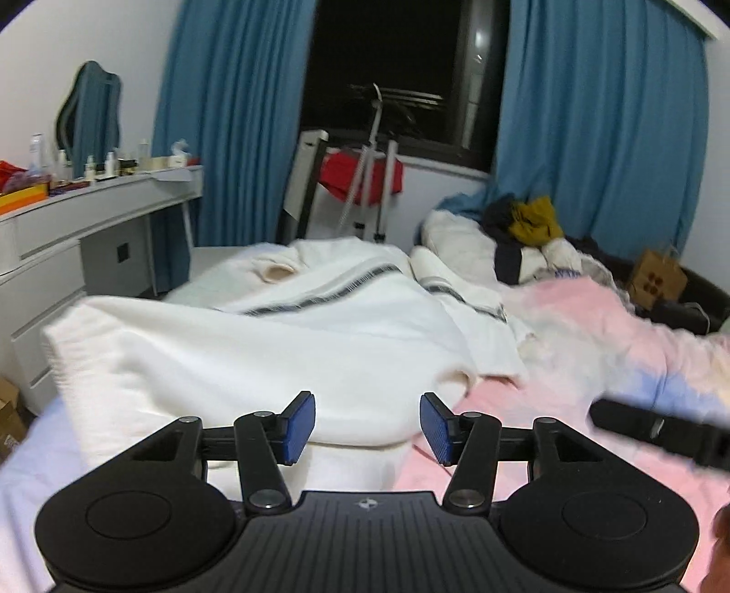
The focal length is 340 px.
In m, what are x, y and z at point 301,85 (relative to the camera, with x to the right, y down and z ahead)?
(-0.358, -1.213, 1.465)

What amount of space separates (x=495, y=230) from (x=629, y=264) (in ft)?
3.371

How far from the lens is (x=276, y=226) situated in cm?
175.3

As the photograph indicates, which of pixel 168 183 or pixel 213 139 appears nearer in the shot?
pixel 168 183

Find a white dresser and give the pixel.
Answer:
(69, 237)

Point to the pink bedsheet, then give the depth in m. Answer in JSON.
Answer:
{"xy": [602, 347], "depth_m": 0.532}

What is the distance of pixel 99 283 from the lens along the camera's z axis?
1405 millimetres

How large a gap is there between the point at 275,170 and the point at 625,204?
1974mm

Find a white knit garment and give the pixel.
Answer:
(256,347)

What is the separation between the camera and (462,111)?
160.8 cm

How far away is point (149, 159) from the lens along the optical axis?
4.559 feet

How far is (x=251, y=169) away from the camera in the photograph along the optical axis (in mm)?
1636

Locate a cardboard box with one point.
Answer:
(9, 411)

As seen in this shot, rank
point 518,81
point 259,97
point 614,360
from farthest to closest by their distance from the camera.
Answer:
point 259,97, point 518,81, point 614,360

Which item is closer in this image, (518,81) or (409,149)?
(518,81)

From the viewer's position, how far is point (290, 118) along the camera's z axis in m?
1.511

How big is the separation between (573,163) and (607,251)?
1.824 ft

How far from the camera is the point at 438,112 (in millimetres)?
1638

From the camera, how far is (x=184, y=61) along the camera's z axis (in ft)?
4.514

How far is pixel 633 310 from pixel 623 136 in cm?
97.5

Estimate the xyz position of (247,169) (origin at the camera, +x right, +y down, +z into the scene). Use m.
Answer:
(-0.654, -0.792, 1.631)
